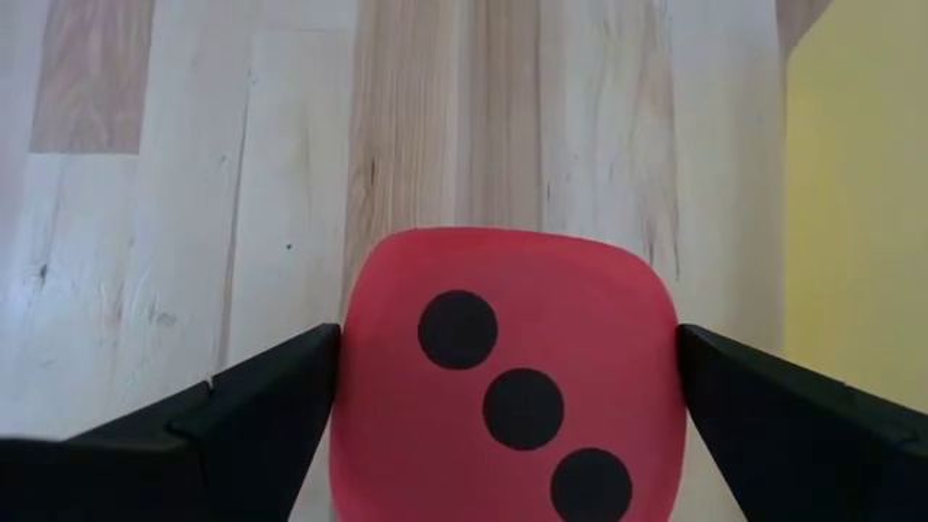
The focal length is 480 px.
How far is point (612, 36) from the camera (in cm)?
18.8
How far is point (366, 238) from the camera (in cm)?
18.2
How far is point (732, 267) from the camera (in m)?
0.18
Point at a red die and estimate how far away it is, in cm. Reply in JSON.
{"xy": [511, 418], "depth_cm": 10.0}
